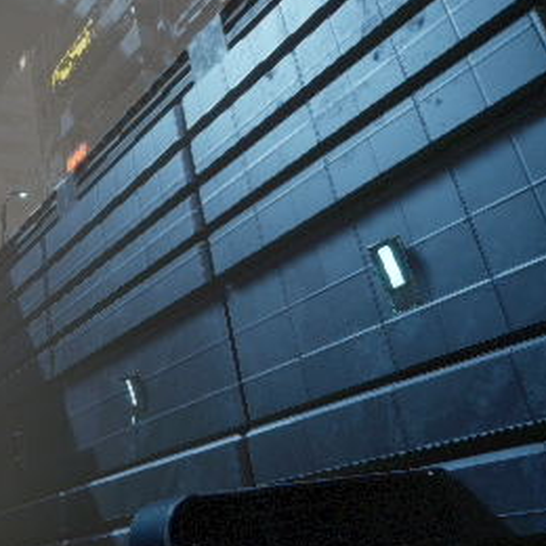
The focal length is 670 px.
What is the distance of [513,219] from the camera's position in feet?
25.0

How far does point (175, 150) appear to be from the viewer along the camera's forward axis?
12160 mm

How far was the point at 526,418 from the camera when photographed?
23.5ft

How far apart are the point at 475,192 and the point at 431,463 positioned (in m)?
3.07

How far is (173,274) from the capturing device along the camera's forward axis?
38.5ft

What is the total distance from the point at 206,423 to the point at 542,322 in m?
5.59

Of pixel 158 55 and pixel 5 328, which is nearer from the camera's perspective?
pixel 5 328

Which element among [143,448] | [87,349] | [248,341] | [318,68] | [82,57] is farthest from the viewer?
[82,57]

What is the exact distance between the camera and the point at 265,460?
9706 mm

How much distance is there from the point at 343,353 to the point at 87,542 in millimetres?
7299

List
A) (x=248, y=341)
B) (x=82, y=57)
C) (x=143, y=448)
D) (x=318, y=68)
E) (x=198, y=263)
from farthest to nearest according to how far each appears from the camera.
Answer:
1. (x=82, y=57)
2. (x=143, y=448)
3. (x=198, y=263)
4. (x=248, y=341)
5. (x=318, y=68)

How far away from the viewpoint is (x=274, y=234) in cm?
994

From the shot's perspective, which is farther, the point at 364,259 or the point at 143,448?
the point at 143,448

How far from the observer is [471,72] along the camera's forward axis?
784 cm

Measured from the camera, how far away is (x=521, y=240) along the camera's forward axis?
7.55 meters

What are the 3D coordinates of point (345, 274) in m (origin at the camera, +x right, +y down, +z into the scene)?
(0.89, -0.01, 9.21)

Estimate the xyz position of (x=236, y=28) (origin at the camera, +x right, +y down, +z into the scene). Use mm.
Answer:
(-681, -4366, 11728)

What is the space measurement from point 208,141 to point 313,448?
523 cm

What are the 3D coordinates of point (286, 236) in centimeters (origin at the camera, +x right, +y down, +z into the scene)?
(14, -55, 981)

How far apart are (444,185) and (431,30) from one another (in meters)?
1.87

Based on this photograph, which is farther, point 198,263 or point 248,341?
point 198,263

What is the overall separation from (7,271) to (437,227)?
47.7 ft

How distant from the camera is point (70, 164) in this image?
1452 inches
